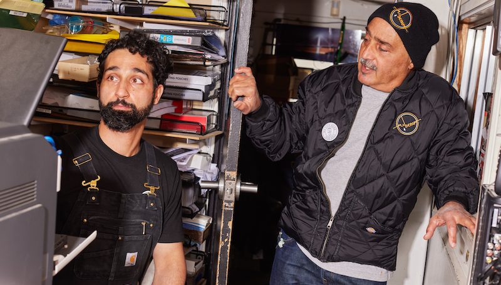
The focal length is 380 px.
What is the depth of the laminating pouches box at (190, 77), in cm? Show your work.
Opposite edges: (168, 75), (219, 78)
True size ≈ 26.9 cm
Apparent size = √((219 − 168)² + (78 − 75)²) = 51 px
Distance from the camera = focal length × true size ÷ apparent size = 380 × 26.9 ÷ 51 = 200.4 cm
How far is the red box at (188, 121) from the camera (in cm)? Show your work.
Opposite edges: (161, 118), (216, 123)
True size ≈ 29.6 cm
Apparent size = √((216 − 161)² + (123 − 118)²) = 55 px
Distance from the camera = focal length × true size ÷ apparent size = 380 × 29.6 ÷ 55 = 204.5 cm
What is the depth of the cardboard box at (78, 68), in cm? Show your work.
Opposite edges: (57, 67), (98, 66)
True size ≈ 21.1 cm
Apparent size = √((98 − 57)² + (67 − 66)²) = 41 px
Distance from the camera = focal length × true size ÷ apparent size = 380 × 21.1 ÷ 41 = 195.6 cm
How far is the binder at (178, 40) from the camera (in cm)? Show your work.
Opposite edges: (149, 37), (201, 41)
True size ≈ 26.7 cm
Apparent size = √((201 − 149)² + (41 − 37)²) = 52 px
Distance from the camera = focal length × true size ÷ apparent size = 380 × 26.7 ÷ 52 = 195.1 cm
